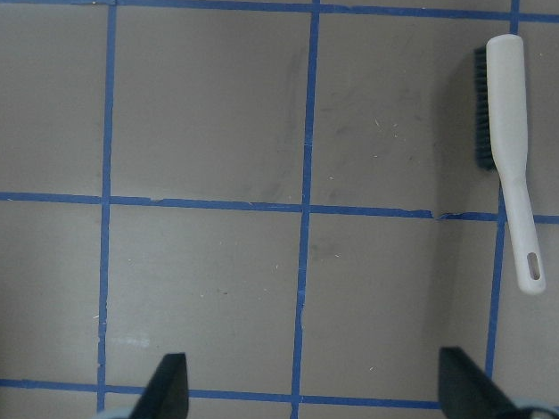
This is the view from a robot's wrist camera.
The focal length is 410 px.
1. Please report the distance between the lens and the surface at <465, 141>. Tell me briefly.
Approximately 0.49 meters.
2. what is distance of the surface at <155, 271> to the camera
Tell me briefly.
It's roughly 0.51 meters from the lens.
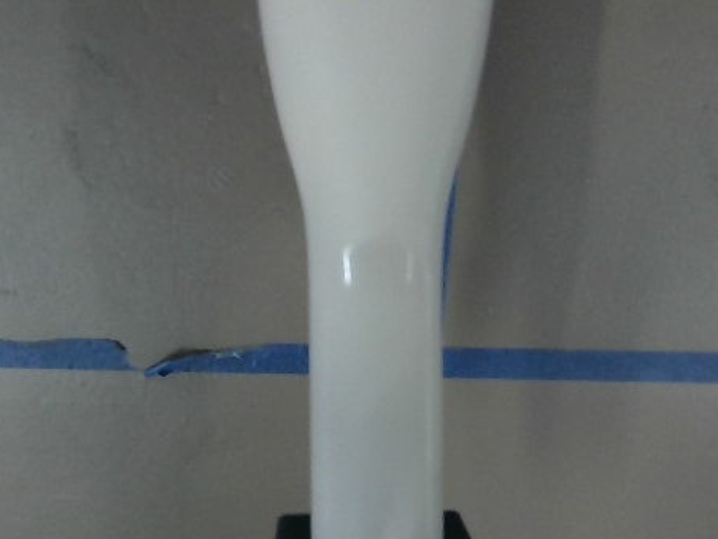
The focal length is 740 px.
3. Please report the distance between the lens and the surface at <582, 8>. Tell me briefly.
Approximately 0.18 meters.
4. what is distance of the surface at <369, 242> to the camera
Tell me briefly.
It's roughly 0.13 meters from the lens.
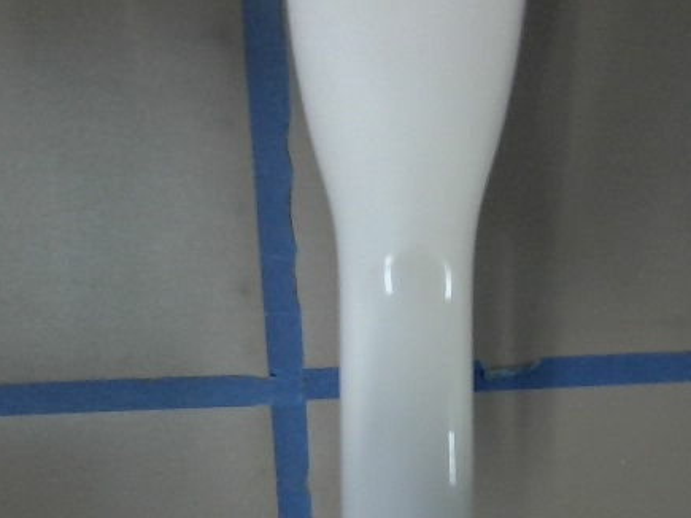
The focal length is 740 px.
5. Please report the distance between the lens and the surface at <443, 59>. Tell me briefly.
Approximately 0.12 meters.
6. what is distance of the surface at <431, 479> to the camera
Tell me briefly.
It's roughly 0.13 meters from the lens.
